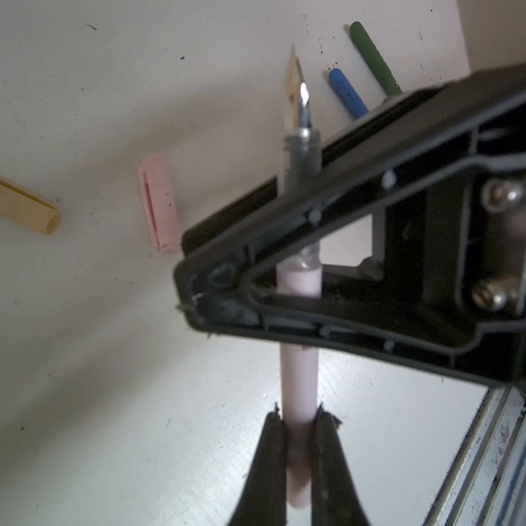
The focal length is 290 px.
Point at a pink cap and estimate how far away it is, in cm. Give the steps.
Position in the image: (159, 205)
Edge pixels: (143, 208), (175, 201)
Apparent size = √((175 - 143)² + (208 - 201)²) = 33 px
Actual size ≈ 2.0 cm
Distance from the camera = focal length × actual size / apparent size = 290 × 2.0 / 33 = 17.6 cm
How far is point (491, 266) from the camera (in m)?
0.066
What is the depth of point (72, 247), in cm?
16.3
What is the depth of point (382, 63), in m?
0.297
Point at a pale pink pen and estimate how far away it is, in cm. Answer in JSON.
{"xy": [299, 378], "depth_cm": 8.6}
